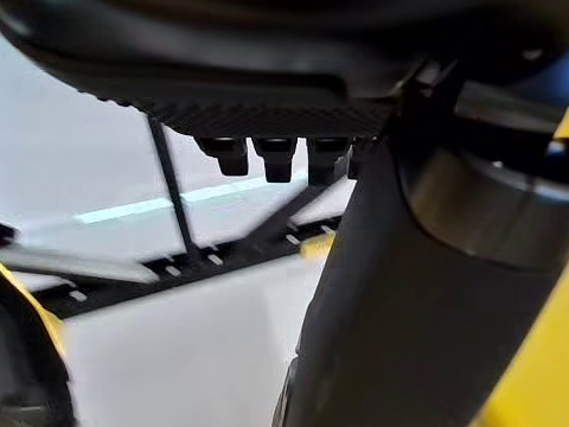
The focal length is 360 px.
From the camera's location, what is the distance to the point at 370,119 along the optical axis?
0.067 m

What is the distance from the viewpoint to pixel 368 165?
0.069 metres

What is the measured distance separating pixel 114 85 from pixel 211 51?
1.9cm

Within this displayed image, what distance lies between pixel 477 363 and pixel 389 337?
0.063 feet

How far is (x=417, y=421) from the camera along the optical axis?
8.3 cm

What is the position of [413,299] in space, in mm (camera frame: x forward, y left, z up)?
(65, -24, -16)

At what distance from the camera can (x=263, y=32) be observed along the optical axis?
54 mm

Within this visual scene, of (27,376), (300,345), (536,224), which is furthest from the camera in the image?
(27,376)

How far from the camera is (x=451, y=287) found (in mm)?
60

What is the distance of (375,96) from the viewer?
0.200 feet

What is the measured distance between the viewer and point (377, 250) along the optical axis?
66 millimetres

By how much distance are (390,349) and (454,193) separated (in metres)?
0.035

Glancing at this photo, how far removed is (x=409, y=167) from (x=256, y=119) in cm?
3.1

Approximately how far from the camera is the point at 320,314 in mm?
84

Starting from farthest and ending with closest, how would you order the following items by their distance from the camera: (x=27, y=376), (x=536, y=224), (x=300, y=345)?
(x=27, y=376), (x=300, y=345), (x=536, y=224)

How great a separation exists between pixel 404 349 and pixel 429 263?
2.1 centimetres

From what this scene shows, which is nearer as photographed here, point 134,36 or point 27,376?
point 134,36

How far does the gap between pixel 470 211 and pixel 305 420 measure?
0.068 m

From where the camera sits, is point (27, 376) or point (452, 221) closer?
point (452, 221)

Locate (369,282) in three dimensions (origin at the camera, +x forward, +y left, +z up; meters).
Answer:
(0.069, -0.016, -0.013)

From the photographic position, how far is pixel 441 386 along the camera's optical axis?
2.98 inches

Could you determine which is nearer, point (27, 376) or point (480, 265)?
point (480, 265)

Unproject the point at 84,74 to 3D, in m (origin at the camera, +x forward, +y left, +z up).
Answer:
(0.061, 0.033, 0.023)
